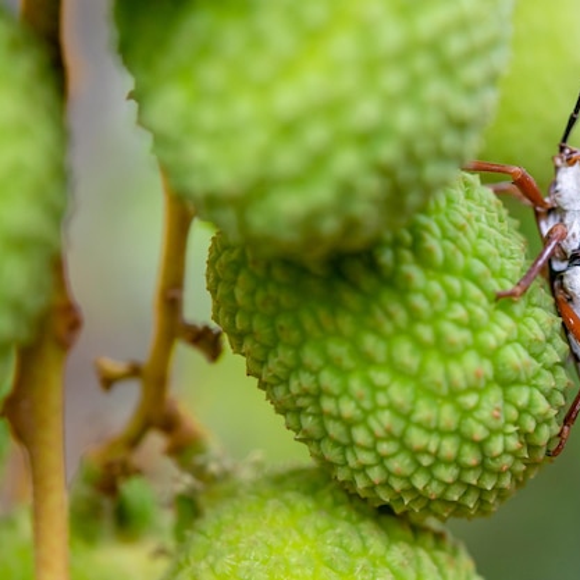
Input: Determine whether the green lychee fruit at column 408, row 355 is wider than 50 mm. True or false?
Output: false
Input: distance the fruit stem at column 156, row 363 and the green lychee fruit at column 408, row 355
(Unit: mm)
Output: roughly 25 mm
